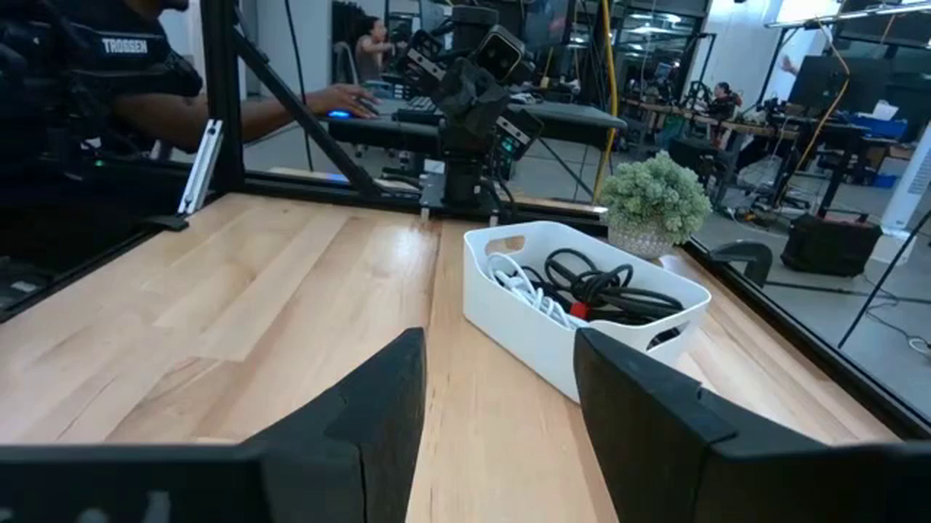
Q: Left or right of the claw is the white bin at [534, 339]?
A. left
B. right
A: B
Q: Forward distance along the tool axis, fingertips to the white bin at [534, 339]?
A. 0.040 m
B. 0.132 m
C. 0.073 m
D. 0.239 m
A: D
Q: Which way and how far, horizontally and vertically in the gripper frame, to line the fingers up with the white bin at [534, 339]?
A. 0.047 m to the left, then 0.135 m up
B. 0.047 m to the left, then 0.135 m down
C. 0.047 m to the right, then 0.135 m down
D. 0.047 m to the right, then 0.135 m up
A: C
